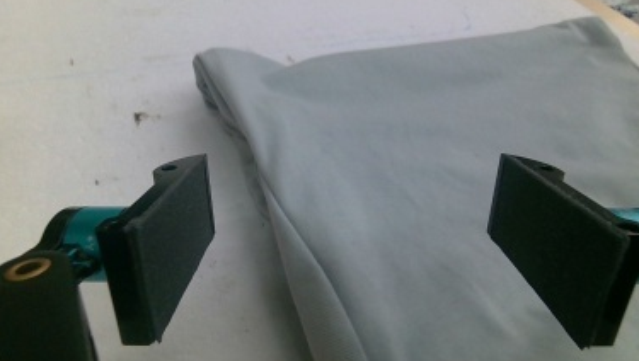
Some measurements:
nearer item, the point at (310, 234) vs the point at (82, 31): the point at (310, 234)
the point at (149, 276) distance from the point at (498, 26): 379 millimetres
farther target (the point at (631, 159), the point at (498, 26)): the point at (498, 26)
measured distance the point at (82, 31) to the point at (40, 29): 22 millimetres
